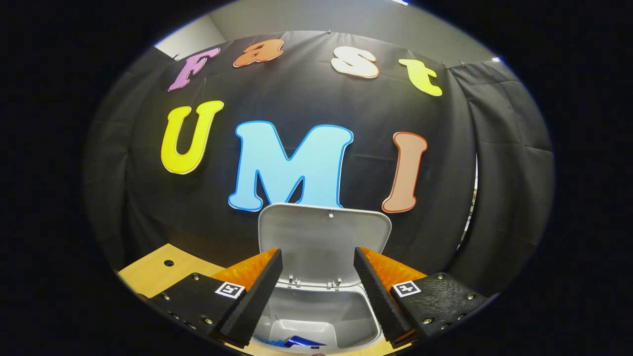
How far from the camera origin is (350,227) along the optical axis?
20.0cm

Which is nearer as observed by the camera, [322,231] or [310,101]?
[322,231]

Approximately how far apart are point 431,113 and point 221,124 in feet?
2.511

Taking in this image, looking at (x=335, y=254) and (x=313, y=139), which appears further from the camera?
(x=313, y=139)

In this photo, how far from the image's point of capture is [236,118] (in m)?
0.413

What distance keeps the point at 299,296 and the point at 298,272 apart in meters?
0.073

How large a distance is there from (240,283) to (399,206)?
1.733ft

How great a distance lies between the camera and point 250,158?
0.420 meters

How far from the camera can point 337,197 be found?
43.4 cm

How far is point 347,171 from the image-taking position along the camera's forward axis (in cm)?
43.8

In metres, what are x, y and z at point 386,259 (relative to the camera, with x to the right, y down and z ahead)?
(0.060, 0.076, 0.113)

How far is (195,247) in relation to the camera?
0.468 meters

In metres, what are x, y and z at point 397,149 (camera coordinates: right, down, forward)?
(0.251, -0.123, 0.442)

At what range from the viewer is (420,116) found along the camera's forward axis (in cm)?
43.7

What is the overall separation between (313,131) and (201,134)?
381mm

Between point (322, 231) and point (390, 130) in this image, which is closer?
point (322, 231)

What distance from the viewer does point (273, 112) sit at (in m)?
0.418

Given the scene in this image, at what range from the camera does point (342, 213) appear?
0.640 feet

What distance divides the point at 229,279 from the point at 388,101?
608 millimetres

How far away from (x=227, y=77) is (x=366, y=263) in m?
0.727

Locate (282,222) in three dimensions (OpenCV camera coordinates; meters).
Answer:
(-0.046, 0.059, 0.196)
